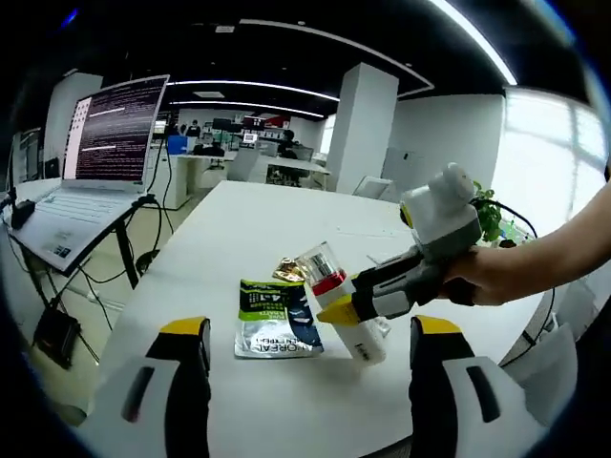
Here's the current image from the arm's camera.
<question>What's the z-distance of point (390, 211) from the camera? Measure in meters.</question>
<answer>1.106</answer>
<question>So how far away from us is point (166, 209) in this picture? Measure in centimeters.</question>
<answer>222.2</answer>
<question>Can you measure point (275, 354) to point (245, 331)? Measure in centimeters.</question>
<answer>5.4</answer>
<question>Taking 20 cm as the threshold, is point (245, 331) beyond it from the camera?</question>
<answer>Yep</answer>
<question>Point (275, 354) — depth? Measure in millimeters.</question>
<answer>224</answer>
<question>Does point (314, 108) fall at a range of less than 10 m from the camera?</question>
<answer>Yep</answer>
